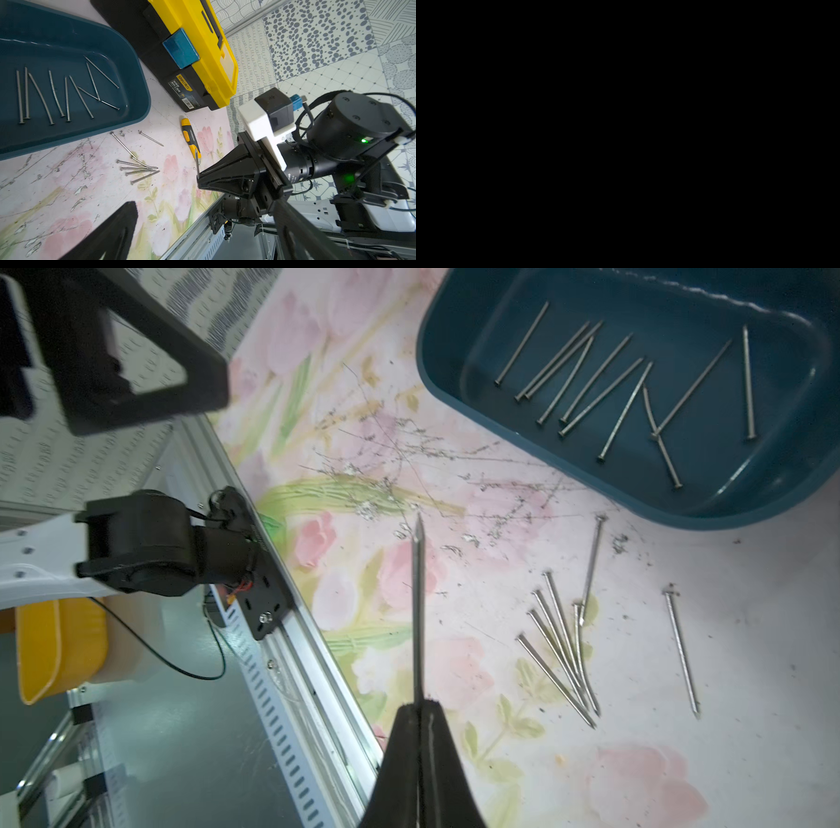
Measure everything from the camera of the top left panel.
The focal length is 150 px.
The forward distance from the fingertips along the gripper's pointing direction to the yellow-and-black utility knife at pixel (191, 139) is 0.33 meters.
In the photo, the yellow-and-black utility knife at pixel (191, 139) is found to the left of the gripper.
